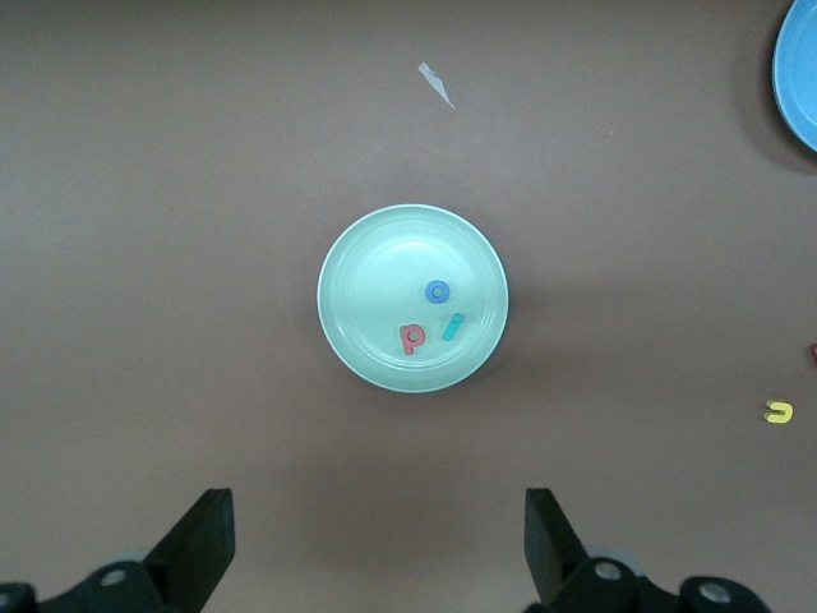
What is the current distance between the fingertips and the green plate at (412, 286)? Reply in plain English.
The Euclidean distance from the gripper fingertips to the green plate is 0.371 metres.

